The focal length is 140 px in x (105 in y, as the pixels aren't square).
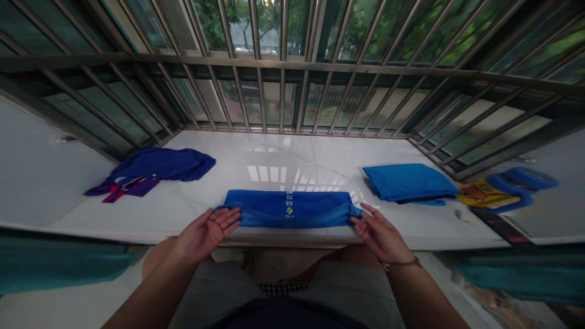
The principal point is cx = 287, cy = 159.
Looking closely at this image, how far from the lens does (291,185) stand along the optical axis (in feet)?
6.61

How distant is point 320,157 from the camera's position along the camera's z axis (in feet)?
3.37

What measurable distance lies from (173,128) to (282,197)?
0.81m

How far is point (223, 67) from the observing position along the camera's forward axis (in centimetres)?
61.7

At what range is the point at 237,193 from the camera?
511 mm

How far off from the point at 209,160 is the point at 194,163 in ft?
0.20

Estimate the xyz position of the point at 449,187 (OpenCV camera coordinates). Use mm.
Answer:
(544, 124, 476)

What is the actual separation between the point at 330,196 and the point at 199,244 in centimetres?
40.7

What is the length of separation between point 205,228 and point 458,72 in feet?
3.65

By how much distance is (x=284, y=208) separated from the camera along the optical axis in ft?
1.61

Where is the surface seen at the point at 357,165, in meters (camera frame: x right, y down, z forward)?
(0.511, 0.054, 1.053)

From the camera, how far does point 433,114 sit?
31.07 inches

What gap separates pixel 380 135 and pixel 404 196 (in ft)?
1.92

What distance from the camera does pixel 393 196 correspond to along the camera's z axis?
495mm

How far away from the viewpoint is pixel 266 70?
0.62 m

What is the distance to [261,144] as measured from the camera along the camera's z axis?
3.234ft

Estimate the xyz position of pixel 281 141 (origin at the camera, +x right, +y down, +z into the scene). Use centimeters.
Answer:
(-4.7, -16.4, 96.5)
